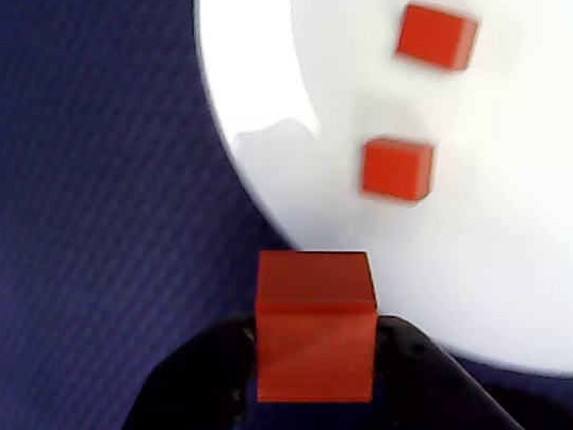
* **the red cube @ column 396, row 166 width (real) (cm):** 3
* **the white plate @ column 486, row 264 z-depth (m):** 0.22
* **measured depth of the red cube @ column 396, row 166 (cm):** 22
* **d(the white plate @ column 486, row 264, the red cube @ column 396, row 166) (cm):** 5
